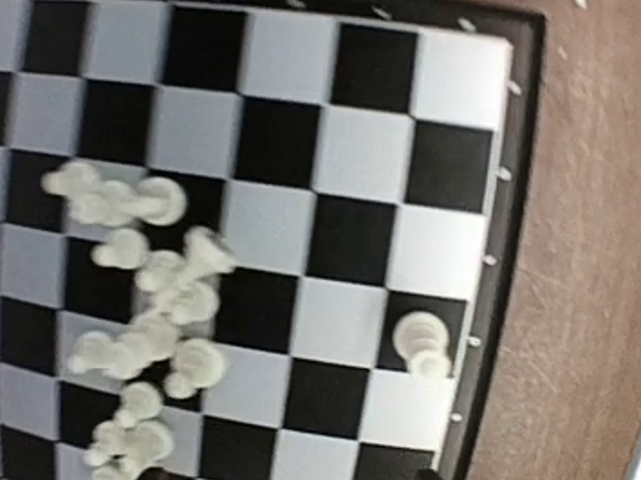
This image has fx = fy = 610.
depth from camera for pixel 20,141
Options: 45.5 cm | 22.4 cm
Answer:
22.4 cm
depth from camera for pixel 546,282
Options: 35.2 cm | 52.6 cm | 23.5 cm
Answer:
23.5 cm
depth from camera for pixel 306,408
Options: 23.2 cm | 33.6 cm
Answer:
23.2 cm
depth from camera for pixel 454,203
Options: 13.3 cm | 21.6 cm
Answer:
21.6 cm
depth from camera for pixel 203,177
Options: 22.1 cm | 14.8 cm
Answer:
22.1 cm
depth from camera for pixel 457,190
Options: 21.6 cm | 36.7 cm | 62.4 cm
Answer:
21.6 cm
